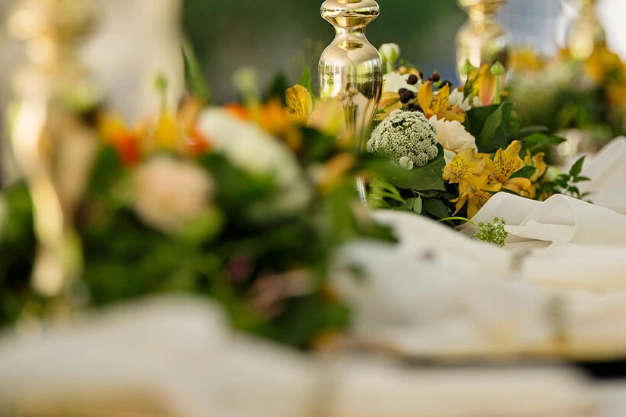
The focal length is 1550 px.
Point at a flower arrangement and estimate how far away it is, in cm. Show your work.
Location: (458, 144)
Endpoints: (377, 119), (586, 179)
Size in the image = √((586 − 377)² + (179 − 119)²) = 217 px
True size ≈ 24.9 cm
Distance from the camera = focal length × true size ÷ size in the image = 1550 × 24.9 ÷ 217 = 177.9 cm
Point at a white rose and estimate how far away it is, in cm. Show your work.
Location: (256, 154)
Endpoints: (203, 111), (310, 197)
Size in the image = √((310 − 203)² + (197 − 111)²) = 137 px
True size ≈ 10.3 cm
Distance from the camera = focal length × true size ÷ size in the image = 1550 × 10.3 ÷ 137 = 116.5 cm
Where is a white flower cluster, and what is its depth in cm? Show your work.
Location: (405, 138)
Endpoints: (372, 135), (438, 142)
Size in the image = √((438 − 372)² + (142 − 135)²) = 66 px
True size ≈ 7.3 cm
Distance from the camera = focal length × true size ÷ size in the image = 1550 × 7.3 ÷ 66 = 171.4 cm
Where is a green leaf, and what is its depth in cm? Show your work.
Location: (419, 175)
Endpoints: (386, 179), (442, 173)
Size in the image = √((442 − 386)² + (179 − 173)²) = 56 px
True size ≈ 6.3 cm
Distance from the camera = focal length × true size ÷ size in the image = 1550 × 6.3 ÷ 56 = 174.4 cm
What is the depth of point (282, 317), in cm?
115.2
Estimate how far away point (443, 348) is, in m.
1.154
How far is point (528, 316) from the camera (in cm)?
118.9
